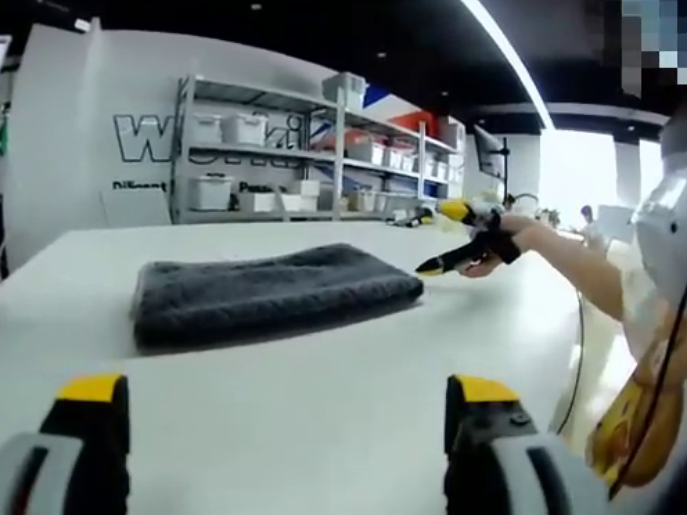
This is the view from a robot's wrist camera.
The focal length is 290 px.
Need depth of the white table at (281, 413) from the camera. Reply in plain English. Seen from the camera, the white table at (281, 413) lies at a depth of 0.18 metres.
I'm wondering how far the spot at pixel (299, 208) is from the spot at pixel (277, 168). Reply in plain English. The spot at pixel (277, 168) and the spot at pixel (299, 208) sit about 0.76 metres from each other.
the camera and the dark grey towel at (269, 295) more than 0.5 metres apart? no
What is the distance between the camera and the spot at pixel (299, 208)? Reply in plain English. The spot at pixel (299, 208) appears at a camera distance of 2.82 metres.
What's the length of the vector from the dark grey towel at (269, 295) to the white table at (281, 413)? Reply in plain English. The direct distance between the dark grey towel at (269, 295) and the white table at (281, 413) works out to 0.14 metres.
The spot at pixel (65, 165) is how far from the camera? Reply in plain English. The spot at pixel (65, 165) appears at a camera distance of 1.76 metres.
